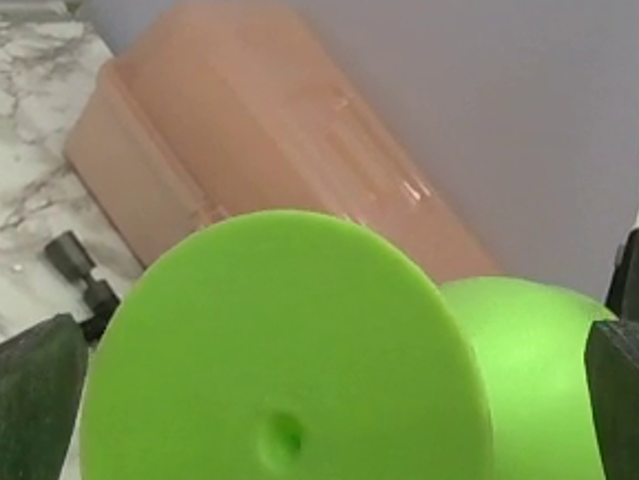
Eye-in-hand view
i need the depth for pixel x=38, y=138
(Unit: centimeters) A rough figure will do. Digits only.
86
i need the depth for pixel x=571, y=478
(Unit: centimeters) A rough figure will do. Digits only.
22
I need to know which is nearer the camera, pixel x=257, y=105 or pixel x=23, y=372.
pixel x=23, y=372
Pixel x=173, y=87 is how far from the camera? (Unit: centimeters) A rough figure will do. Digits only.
77
